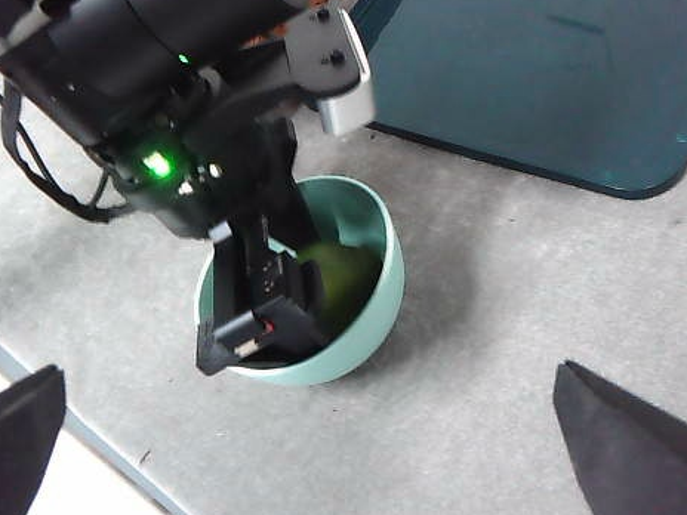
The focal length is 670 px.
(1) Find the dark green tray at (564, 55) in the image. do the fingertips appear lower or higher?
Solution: The fingertips are lower in the image.
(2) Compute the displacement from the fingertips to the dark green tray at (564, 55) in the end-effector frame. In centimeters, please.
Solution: To get to the dark green tray: 15.8 centimeters right, 1.9 centimeters up and 32.2 centimeters forward.
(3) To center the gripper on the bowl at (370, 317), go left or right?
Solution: Pretty sure it's right.
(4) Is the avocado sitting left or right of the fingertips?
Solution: Should be right.
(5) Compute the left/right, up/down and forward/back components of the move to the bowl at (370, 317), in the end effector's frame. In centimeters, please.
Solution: In the tool frame, the offset from the fingertips to the bowl at (370, 317) is 2.7 centimeters right, 7.6 centimeters down and 16.2 centimeters forward.
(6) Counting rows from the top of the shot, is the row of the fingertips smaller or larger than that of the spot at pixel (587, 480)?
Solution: The row number is smaller for the fingertips.
